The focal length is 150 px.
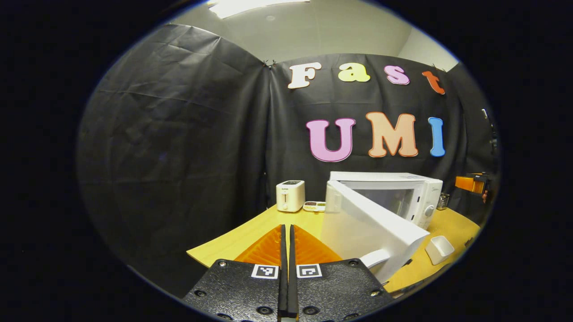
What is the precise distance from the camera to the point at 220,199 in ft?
2.249

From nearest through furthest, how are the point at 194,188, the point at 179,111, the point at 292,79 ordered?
1. the point at 179,111
2. the point at 194,188
3. the point at 292,79

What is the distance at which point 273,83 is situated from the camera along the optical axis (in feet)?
3.316

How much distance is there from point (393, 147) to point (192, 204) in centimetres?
111.2

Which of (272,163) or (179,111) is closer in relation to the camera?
(179,111)

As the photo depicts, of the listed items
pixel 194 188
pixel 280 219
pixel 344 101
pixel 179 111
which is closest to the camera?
pixel 179 111

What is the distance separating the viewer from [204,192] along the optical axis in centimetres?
59.9

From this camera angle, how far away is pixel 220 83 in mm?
628

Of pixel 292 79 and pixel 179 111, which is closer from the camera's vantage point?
pixel 179 111

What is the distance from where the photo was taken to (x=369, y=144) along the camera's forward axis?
2.396 feet

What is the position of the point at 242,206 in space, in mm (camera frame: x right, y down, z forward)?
(-262, 309, 844)

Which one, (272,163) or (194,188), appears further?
(272,163)

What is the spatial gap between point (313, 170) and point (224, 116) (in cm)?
66.2

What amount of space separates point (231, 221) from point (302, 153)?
66.6cm

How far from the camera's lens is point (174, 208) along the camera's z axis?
44.4cm

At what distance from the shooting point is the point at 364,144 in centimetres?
74.3

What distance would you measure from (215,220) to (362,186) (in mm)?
700

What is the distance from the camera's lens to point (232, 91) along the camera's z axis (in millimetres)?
717

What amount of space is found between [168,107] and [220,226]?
0.716m

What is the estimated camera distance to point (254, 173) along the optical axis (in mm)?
961

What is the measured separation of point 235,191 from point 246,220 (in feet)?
0.859

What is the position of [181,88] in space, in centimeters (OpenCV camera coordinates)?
(-46.3, -38.3, 42.9)

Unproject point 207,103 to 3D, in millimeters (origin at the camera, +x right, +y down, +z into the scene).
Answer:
(-382, -341, 585)
